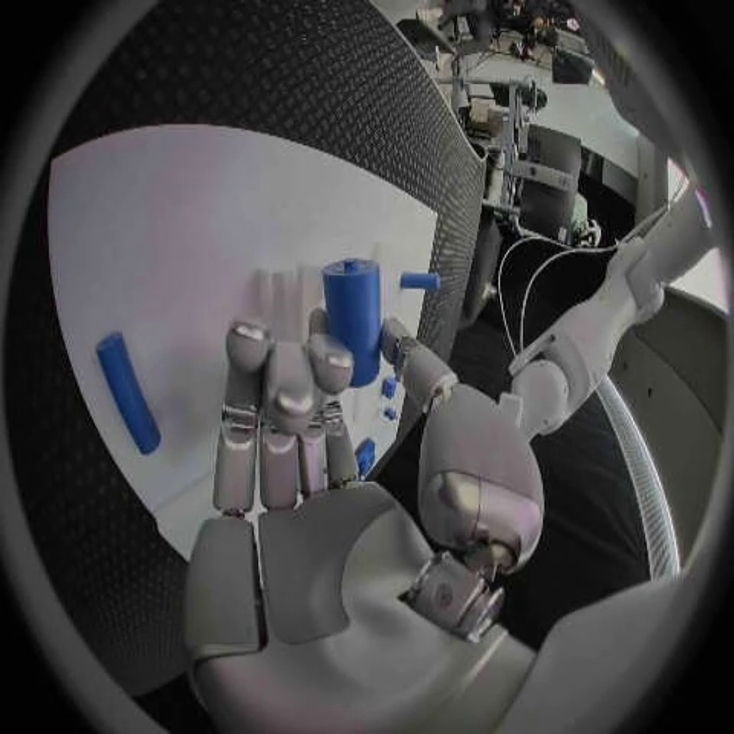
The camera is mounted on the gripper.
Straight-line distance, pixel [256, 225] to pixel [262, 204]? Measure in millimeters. 11 mm
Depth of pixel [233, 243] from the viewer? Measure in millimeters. 91 mm
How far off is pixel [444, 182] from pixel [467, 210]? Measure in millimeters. 181 mm
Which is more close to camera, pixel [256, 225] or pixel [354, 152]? pixel [256, 225]
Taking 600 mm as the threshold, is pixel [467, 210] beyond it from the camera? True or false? false
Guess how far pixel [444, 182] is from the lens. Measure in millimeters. 262 mm
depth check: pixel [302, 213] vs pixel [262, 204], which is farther pixel [302, 213]
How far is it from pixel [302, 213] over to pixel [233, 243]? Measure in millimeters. 48 mm
